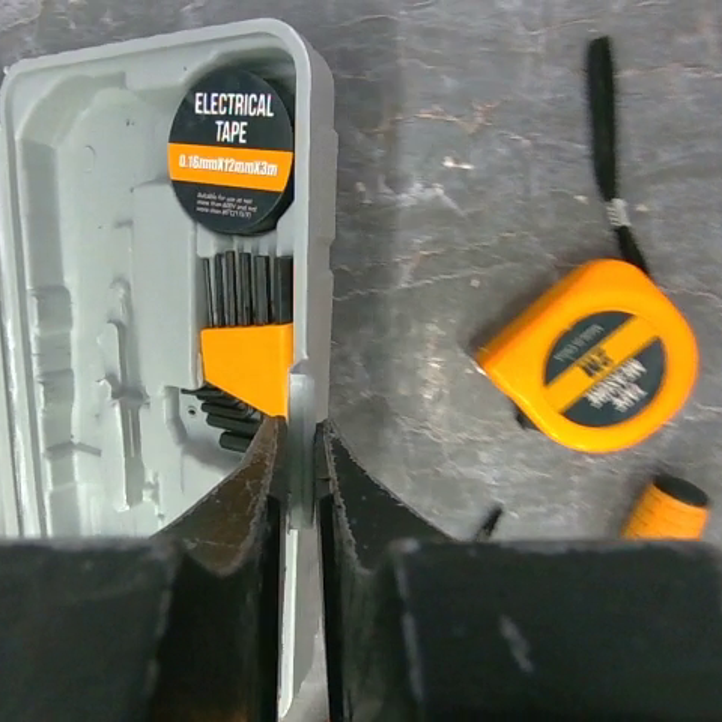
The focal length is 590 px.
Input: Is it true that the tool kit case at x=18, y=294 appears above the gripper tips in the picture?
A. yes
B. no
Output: A
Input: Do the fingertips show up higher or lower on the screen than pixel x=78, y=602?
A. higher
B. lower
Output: A
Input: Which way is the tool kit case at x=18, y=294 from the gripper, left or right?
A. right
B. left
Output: B
